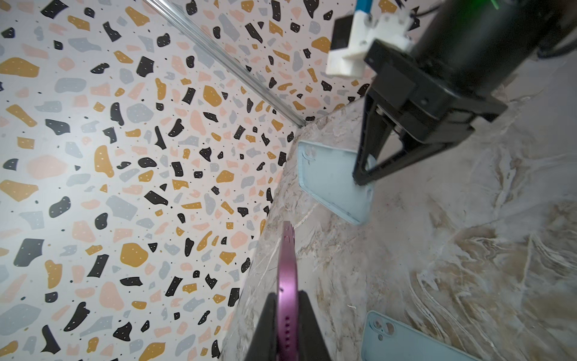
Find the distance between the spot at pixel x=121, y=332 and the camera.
~52.0 centimetres.
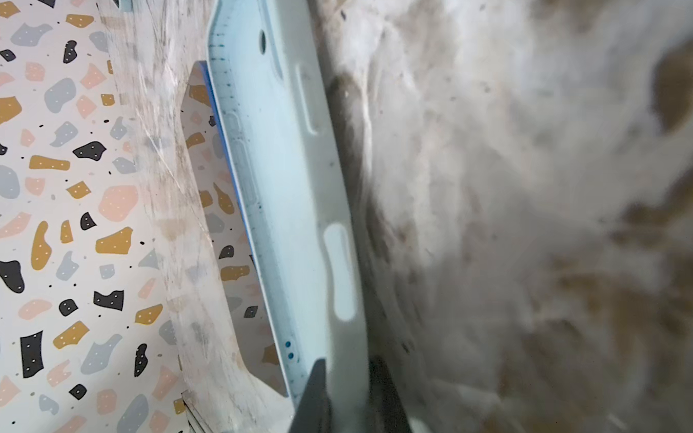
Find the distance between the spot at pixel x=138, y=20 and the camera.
~30.3 centimetres.
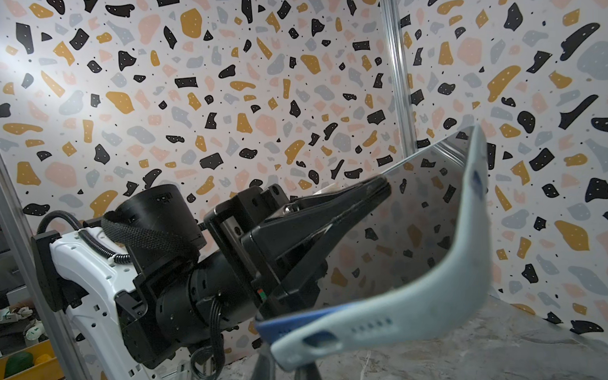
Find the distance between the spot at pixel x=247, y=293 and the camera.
~17.0 centimetres.
